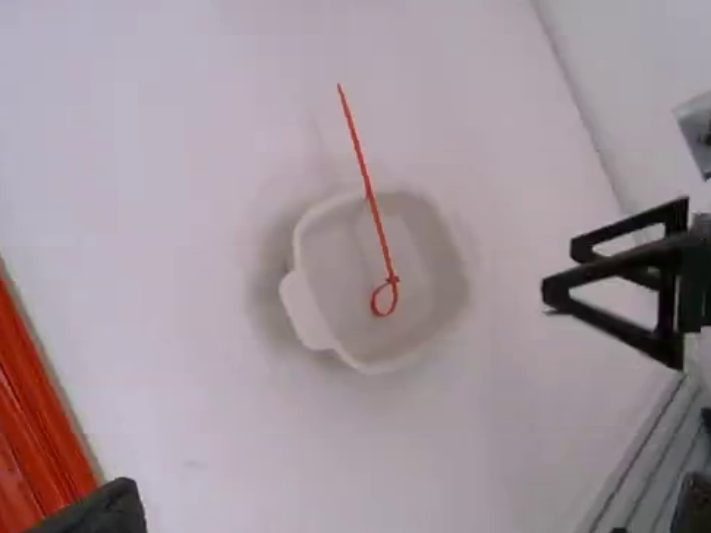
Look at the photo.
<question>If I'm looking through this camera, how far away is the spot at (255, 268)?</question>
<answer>about 45 cm</answer>
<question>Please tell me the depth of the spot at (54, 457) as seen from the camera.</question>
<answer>about 32 cm</answer>
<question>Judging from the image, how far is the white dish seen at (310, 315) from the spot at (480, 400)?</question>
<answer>about 24 cm</answer>
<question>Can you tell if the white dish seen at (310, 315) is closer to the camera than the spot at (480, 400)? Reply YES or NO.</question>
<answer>YES</answer>
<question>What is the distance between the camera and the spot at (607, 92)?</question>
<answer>about 91 cm</answer>
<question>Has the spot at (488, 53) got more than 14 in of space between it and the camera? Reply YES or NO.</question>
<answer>YES</answer>
